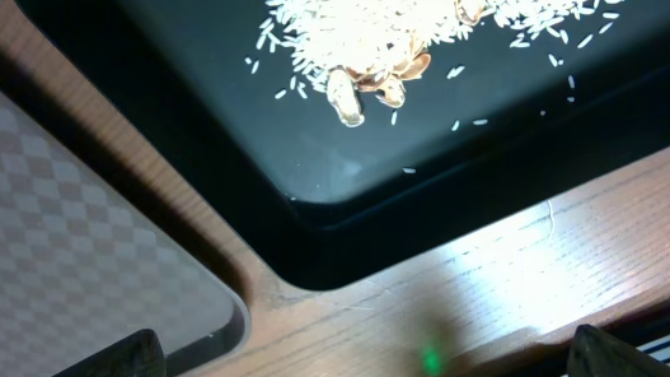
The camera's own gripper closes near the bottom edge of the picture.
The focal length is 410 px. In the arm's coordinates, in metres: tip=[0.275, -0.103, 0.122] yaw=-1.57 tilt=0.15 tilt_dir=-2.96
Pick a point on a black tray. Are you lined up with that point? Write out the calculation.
Black tray: at (300, 177)
Where the gripper would land: (351, 138)
Offset right in the picture ≈ -0.028 m
Offset up in the picture ≈ -0.022 m
Picture right, in the arm's axes = (cos(yaw), sin(yaw)) = (cos(-1.57), sin(-1.57)) = (0.001, -1.000)
Picture up, in the arm's axes = (-sin(yaw), cos(yaw)) = (1.000, 0.001)
Move = offset right * picture right + offset up * picture up = -0.028 * (0.001, -1.000) + (-0.022) * (1.000, 0.001) = (-0.022, 0.028) m
Target = tip + move = (0.275, -0.103) + (-0.022, 0.028) = (0.253, -0.075) m
Distance to move = sqrt((-0.022)^2 + 0.028^2) = 0.036 m
Lined up (within 0.02 m)? 0.036 >= 0.02, so no
